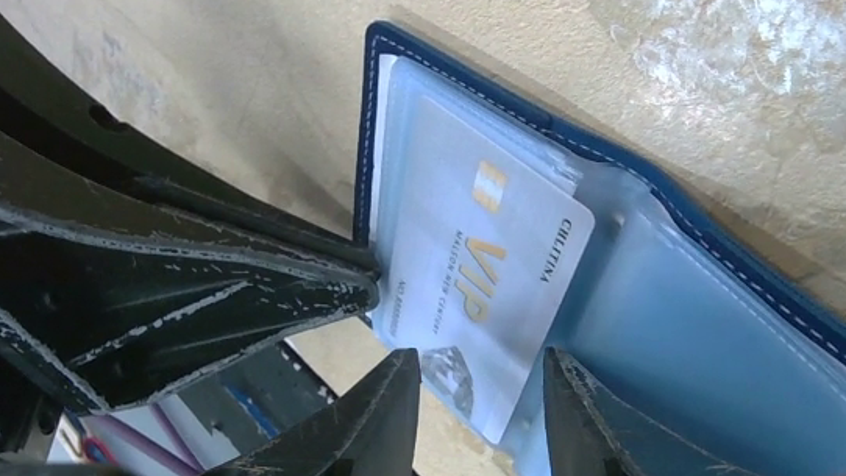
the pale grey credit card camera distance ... 14.7 cm
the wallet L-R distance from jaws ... right: 1.1 cm
